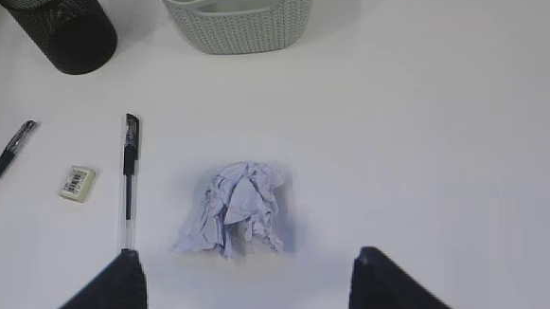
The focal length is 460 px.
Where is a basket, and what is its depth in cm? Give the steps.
Pixel: (237, 3)
Edges: (165, 5), (311, 5)
Apparent size = 311 - 165 = 146 px
True size ≈ 13.7 cm
Depth = focal length · true size / apparent size = 460 · 13.7 / 146 = 43.2 cm
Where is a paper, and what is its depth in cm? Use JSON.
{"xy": [235, 207], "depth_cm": 38.6}
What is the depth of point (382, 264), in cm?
10.5
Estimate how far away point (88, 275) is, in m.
0.422
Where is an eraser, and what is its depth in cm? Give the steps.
Pixel: (78, 184)
Edges: (70, 200), (87, 167)
Apparent size = √((87 - 70)² + (200 - 167)²) = 37 px
True size ≈ 3.5 cm
Depth = focal length · true size / apparent size = 460 · 3.5 / 37 = 43.5 cm
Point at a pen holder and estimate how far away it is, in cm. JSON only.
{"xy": [57, 13], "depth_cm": 43.9}
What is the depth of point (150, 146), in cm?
46.7
